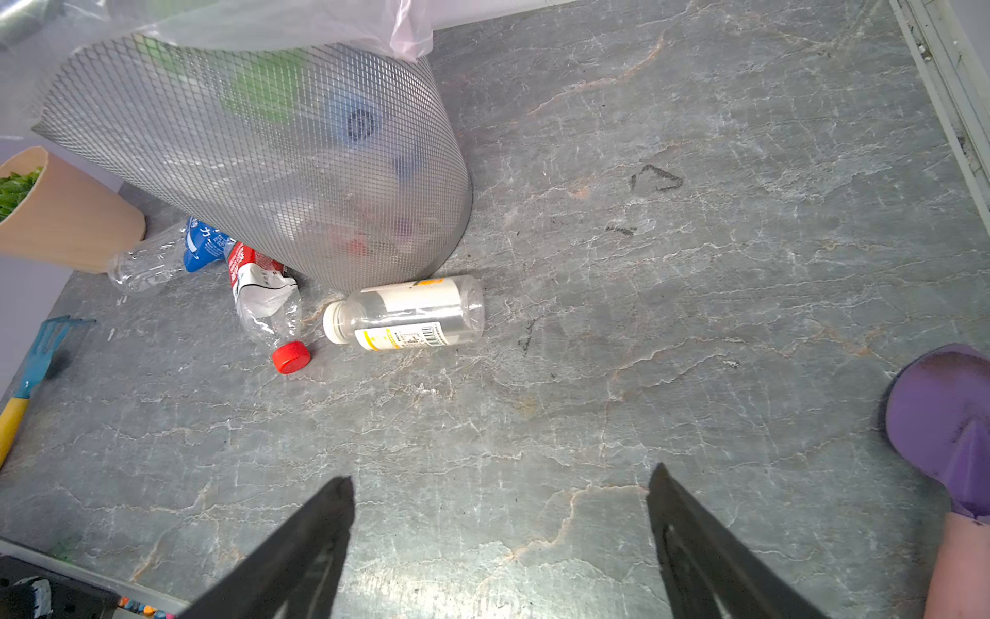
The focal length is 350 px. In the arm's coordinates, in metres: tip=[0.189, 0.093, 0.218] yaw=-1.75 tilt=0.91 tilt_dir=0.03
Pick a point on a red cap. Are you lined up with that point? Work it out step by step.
Red cap: pixel (290, 357)
Spot straight below the gripper: (563, 473)
Error right in the picture ≈ -0.264 m
Error up in the picture ≈ 0.102 m
Picture right, in the arm's axes = (cos(yaw), sin(yaw)) = (cos(-1.75), sin(-1.75)) = (-0.178, -0.984)
Picture up, in the arm's axes = (-sin(yaw), cos(yaw)) = (0.984, -0.178)
Move = error right · picture right + error up · picture up = -0.264 · (-0.178, -0.984) + 0.102 · (0.984, -0.178) = (0.147, 0.242) m
Target = tip + move = (0.189, 0.093) + (0.147, 0.242) = (0.336, 0.335) m
Length of the move = √(0.147² + 0.242²) = 0.283 m
Lined up (within 0.02 m)? 0.283 ≥ 0.02, so no
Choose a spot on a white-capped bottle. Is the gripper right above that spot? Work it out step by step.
White-capped bottle: pixel (431, 312)
Spot straight below the gripper: (563, 473)
Error right in the picture ≈ -0.098 m
Error up in the picture ≈ 0.119 m
Picture right, in the arm's axes = (cos(yaw), sin(yaw)) = (cos(-1.75), sin(-1.75)) = (-0.178, -0.984)
Picture up, in the arm's axes = (-sin(yaw), cos(yaw)) = (0.984, -0.178)
Move = error right · picture right + error up · picture up = -0.098 · (-0.178, -0.984) + 0.119 · (0.984, -0.178) = (0.135, 0.075) m
Target = tip + move = (0.189, 0.093) + (0.135, 0.075) = (0.324, 0.168) m
Length of the move = √(0.135² + 0.075²) = 0.154 m
Lined up (within 0.02 m)? 0.154 ≥ 0.02, so no
